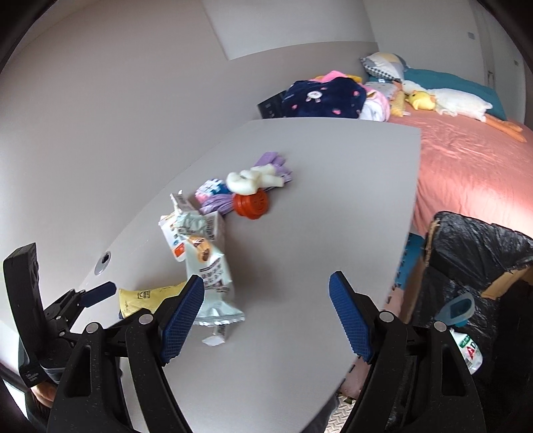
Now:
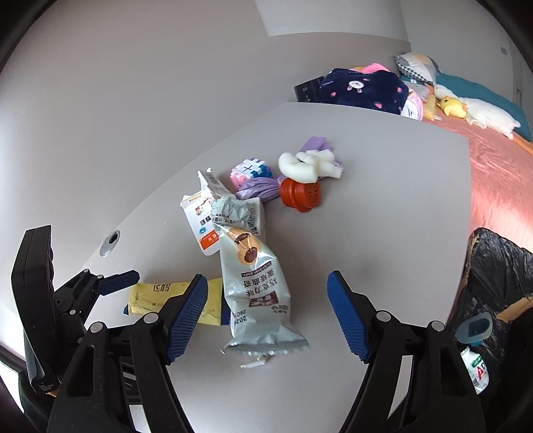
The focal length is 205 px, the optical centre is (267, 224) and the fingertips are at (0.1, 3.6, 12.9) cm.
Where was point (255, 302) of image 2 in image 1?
[208, 288]
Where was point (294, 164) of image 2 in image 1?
[237, 181]
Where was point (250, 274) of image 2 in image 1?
[206, 269]
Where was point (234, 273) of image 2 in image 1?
[194, 270]
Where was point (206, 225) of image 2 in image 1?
[178, 238]
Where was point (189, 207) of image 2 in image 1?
[165, 225]
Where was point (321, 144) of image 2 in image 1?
[272, 158]
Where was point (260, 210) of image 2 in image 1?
[217, 221]
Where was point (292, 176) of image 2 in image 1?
[236, 191]
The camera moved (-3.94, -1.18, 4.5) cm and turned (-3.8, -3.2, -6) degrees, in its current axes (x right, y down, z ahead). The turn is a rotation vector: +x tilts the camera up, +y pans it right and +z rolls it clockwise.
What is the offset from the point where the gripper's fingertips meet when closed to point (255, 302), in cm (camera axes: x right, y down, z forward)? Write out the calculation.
Match in image 1: (208, 288)
Lens distortion: too large to triangulate
Depth by eye: about 12.8 cm
Right of the camera: about -0.8 cm
Down from the camera: about 5.2 cm
From the fingertips = (right, down, depth) - fingertips = (-0.8, 5.2, 12.8) - (0.1, 3.6, 12.9) = (-0.9, 1.6, -0.1) cm
Is that point where the fingertips would close? maybe
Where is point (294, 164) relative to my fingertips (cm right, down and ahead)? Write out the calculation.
Match in image 1: (237, 181)
Lens distortion: small
With the camera's turn undone = (237, 181) rotated by (3.8, 3.2, 6) degrees = (254, 165)
Disparity in x = 254 - 294 = -40 px
Pixels from centre = 254 - 267 = -13 px
Depth = (focal length * move right - pixels from centre * move ahead) / disparity = (205 * (-3.94) - (-13) * 4.5) / (-40) = (-807.7 - (-58.5)) / (-40) = -749.2 / (-40) = 18.7 cm
Right of the camera: about 2.6 cm
Down from the camera: about -5.7 cm
From the fingertips = (right, down, depth) - fingertips = (2.6, -5.7, 18.7) - (0.1, 3.6, 12.9) = (2.5, -9.3, 5.8) cm
Is that point where the fingertips would close? no
